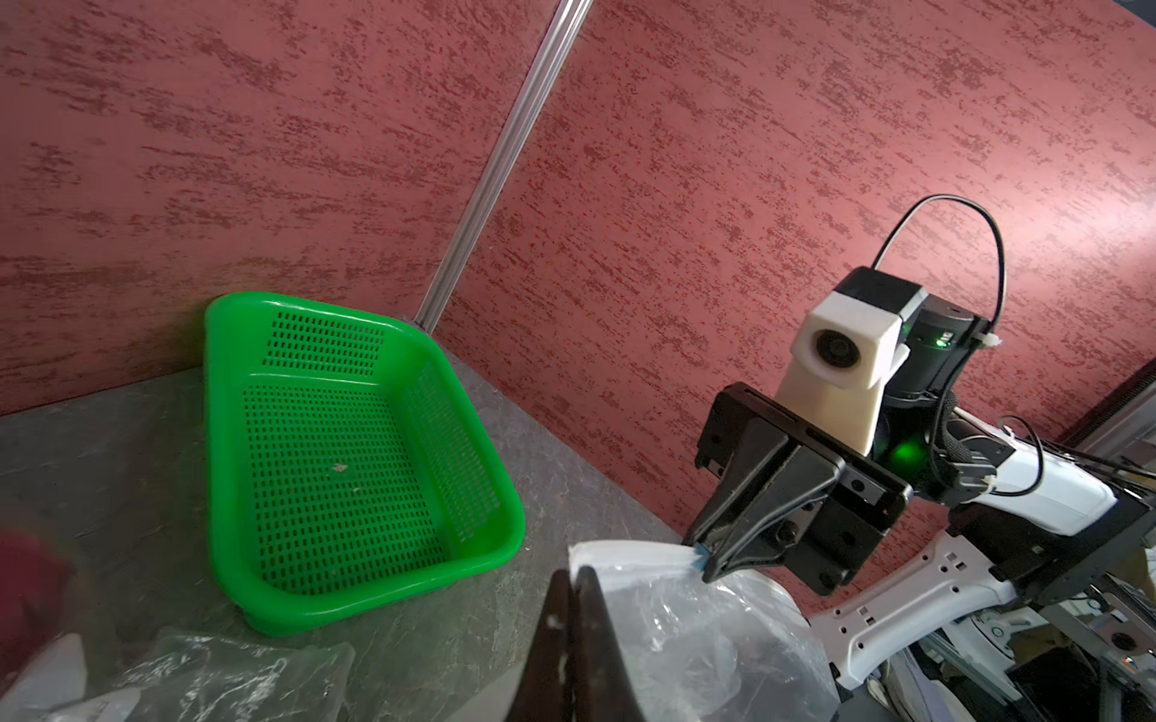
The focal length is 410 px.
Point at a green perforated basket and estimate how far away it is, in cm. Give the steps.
Pixel: (363, 497)
Opposite edges: (209, 481), (467, 398)
Span in the image = √((467 - 209)² + (481 - 398)²) = 271 px
Physical span ≈ 27.6 cm
Depth = focal length · physical span / span in the image = 410 · 27.6 / 271 = 41.8 cm
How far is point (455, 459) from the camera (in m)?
0.510
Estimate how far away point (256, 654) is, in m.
0.276
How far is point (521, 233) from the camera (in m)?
0.799
